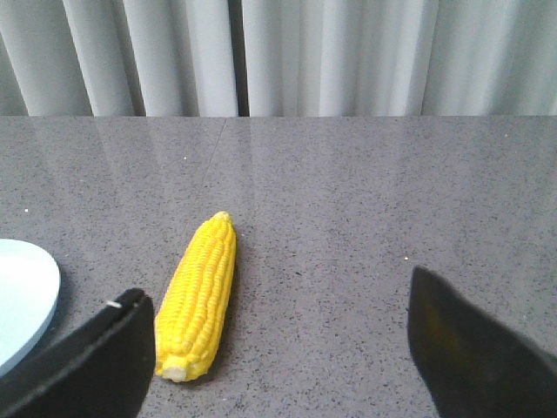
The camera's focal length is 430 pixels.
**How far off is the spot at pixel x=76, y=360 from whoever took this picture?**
7.9 centimeters

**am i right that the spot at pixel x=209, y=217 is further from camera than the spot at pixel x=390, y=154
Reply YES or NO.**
NO

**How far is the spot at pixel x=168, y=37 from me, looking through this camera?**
66.2 centimeters

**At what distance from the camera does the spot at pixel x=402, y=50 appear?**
63.7 centimeters

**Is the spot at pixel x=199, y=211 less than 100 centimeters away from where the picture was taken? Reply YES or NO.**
YES

